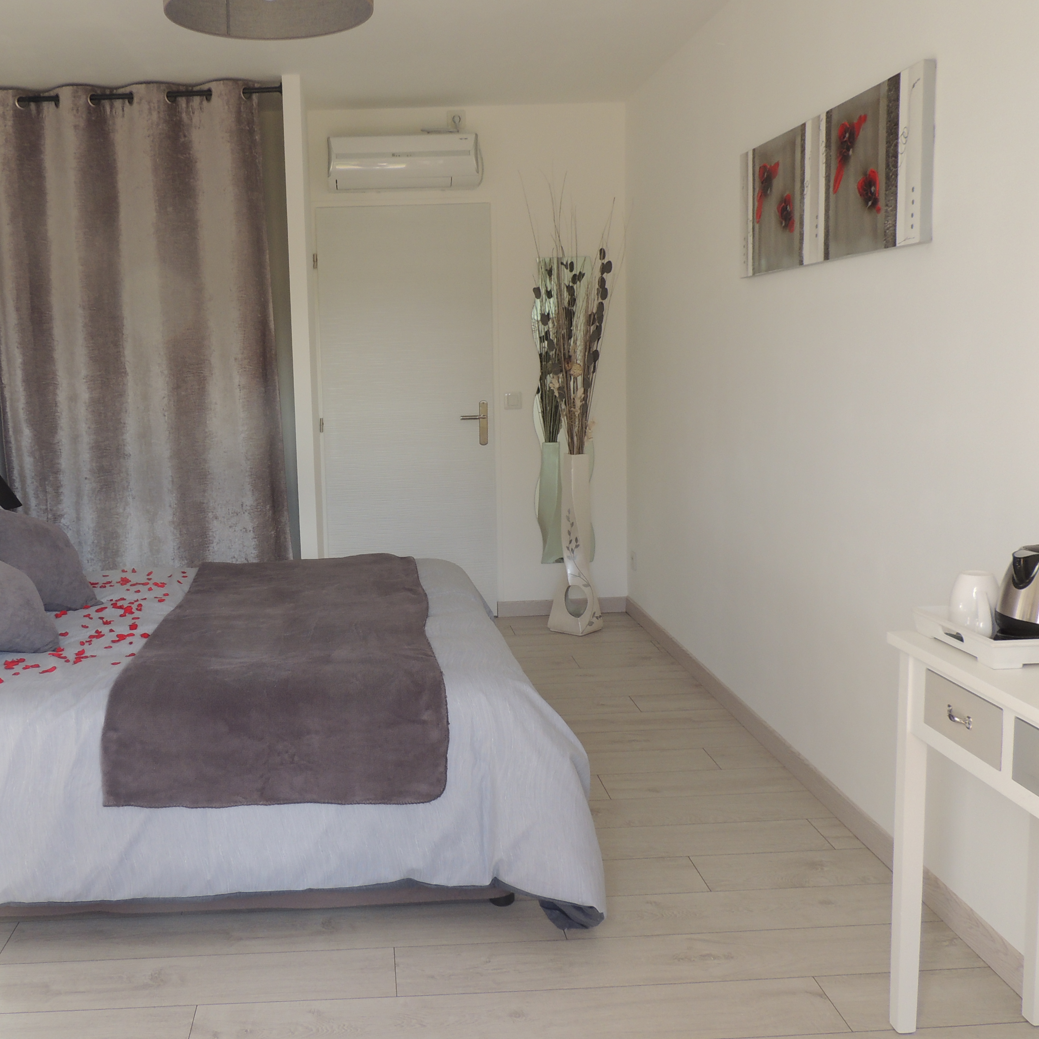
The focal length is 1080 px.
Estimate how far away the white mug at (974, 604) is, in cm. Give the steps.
Opposite edges: (980, 570), (980, 634)
Physical size: about 11.6 cm
Size in pixels = 634 - 570 = 64 px
Distance from the camera = focal length * physical size / size in pixels = 1080 * 11.6 / 64 = 195.8 cm
